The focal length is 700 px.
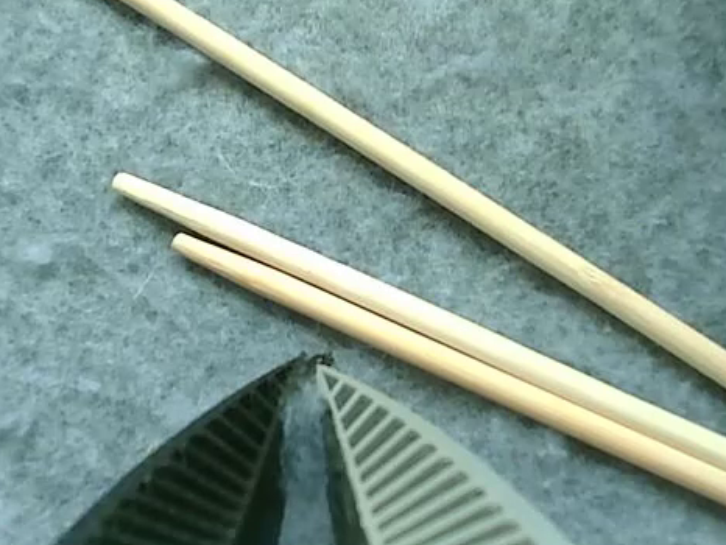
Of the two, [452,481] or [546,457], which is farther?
[546,457]

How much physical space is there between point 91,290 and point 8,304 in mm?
17

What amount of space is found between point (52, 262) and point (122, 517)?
0.237ft

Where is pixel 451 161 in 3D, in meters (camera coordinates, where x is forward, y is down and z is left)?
(0.135, -0.021, -0.017)

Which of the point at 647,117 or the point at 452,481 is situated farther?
the point at 647,117

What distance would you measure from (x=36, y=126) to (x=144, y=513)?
0.090m

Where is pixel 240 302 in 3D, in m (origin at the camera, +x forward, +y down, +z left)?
(0.135, 0.006, 0.024)

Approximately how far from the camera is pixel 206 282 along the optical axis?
136 mm

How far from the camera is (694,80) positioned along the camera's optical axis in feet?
0.436

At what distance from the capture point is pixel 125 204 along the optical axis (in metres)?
0.138

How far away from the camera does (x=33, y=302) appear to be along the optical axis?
0.453 feet

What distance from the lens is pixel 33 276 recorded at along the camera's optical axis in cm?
13.8

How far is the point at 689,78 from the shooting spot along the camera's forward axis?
133mm

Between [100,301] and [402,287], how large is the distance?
59 millimetres

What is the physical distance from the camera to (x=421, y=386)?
5.20 inches

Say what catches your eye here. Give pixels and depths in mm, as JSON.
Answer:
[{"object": "single loose chopstick", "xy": [426, 176], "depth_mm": 130}, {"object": "grey carpet", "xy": [22, 254], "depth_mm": 139}]

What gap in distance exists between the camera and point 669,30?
0.134 metres
